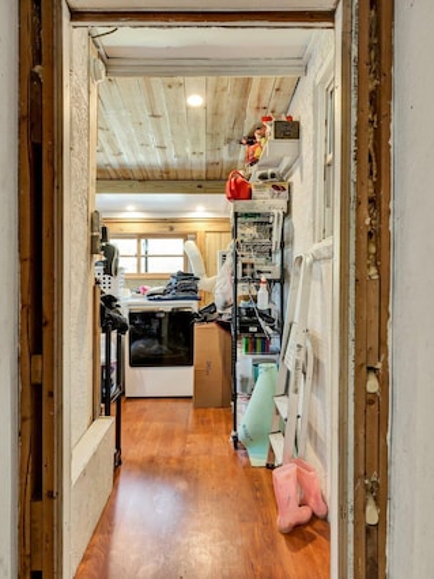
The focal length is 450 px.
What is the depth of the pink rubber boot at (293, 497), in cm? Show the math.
Endpoints: (277, 467), (297, 526)
True span ≈ 29.1 cm
Span in pixels = √((297 - 277)² + (526 - 467)²) = 62 px
Distance from the camera = focal length · true span / span in pixels = 450 · 29.1 / 62 = 211.2 cm
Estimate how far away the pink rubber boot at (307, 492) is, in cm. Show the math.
Endpoints: (300, 459), (319, 518)
True span ≈ 30.1 cm
Span in pixels = √((319 - 300)² + (518 - 459)²) = 62 px
Distance from the camera = focal length · true span / span in pixels = 450 · 30.1 / 62 = 218.5 cm
